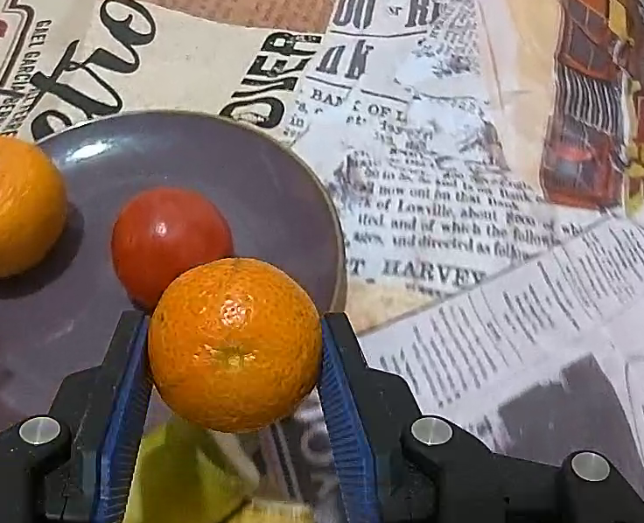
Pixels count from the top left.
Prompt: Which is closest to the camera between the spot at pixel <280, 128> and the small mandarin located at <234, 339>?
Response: small mandarin located at <234, 339>

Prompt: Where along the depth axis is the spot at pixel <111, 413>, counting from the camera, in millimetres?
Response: 79

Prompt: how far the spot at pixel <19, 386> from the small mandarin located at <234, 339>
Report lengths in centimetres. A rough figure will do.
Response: 14

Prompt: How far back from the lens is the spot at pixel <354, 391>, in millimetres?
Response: 90

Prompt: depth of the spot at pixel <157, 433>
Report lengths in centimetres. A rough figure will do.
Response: 14

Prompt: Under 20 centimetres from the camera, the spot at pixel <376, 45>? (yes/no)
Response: No.

